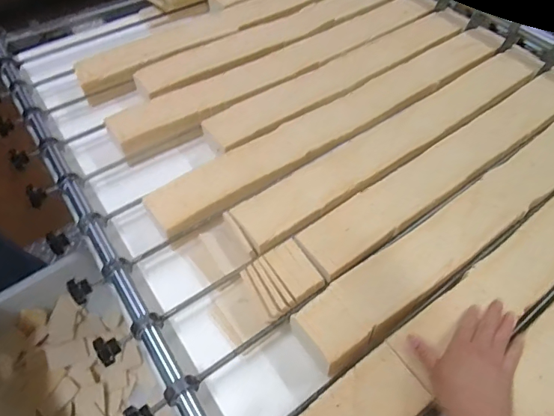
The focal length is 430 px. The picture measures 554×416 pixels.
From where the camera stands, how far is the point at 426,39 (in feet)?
2.815

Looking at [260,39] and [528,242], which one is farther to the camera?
[260,39]

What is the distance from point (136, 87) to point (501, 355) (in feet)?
2.418

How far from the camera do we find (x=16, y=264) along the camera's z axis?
101.1 cm

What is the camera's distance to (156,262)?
2.048 feet

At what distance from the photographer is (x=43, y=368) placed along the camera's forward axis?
923 mm

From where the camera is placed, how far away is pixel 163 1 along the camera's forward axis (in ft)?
3.229

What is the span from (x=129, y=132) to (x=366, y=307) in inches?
18.66

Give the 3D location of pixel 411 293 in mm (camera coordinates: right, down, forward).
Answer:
(166, 106, 533)

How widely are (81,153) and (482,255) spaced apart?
2.180 feet

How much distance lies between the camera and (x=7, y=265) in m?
1.000

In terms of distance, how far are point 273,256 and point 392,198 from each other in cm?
19.6

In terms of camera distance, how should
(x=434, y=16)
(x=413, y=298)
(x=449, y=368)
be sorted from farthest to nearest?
(x=434, y=16) → (x=413, y=298) → (x=449, y=368)

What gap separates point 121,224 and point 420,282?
1.452 feet

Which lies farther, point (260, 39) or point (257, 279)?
point (260, 39)

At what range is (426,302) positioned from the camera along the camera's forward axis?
0.530m

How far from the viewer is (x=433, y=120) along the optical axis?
28.40 inches

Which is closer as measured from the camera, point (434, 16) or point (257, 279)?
point (257, 279)

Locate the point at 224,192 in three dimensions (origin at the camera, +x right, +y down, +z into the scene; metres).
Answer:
(-0.076, -0.022, 0.630)

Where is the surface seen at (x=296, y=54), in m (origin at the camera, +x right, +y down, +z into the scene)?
(0.038, -0.302, 0.852)

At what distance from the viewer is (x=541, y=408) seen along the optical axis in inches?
17.74

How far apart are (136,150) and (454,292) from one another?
524mm

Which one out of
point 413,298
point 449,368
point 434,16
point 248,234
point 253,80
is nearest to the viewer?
point 449,368
